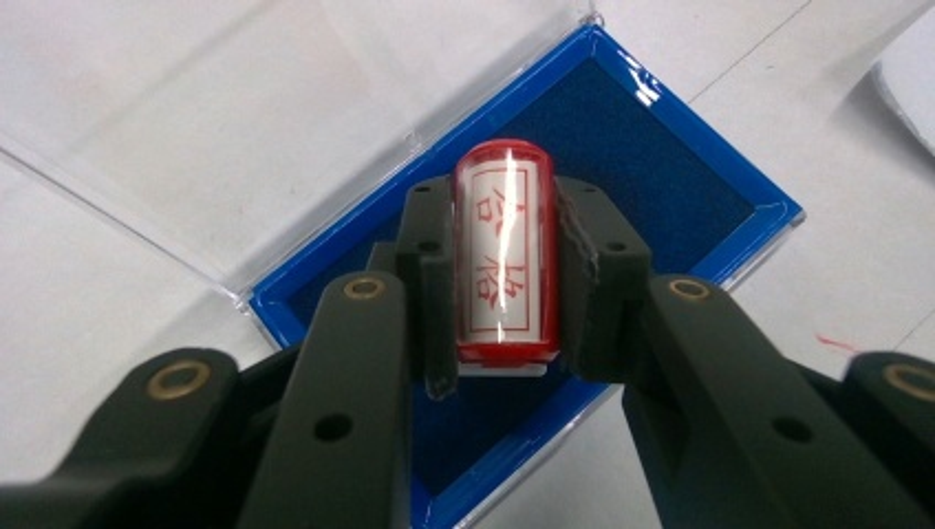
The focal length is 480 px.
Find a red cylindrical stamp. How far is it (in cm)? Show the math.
Location: (503, 181)
Edges: (506, 139), (506, 366)
Apparent size = 366 − 139 = 227 px
Physical size ≈ 4.9 cm
Distance from the camera = focal length × physical size / apparent size = 480 × 4.9 / 227 = 10.4 cm
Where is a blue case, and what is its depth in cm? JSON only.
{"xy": [585, 104], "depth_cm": 14.2}
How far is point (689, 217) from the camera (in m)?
0.131
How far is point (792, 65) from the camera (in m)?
0.154
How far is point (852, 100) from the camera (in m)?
0.150
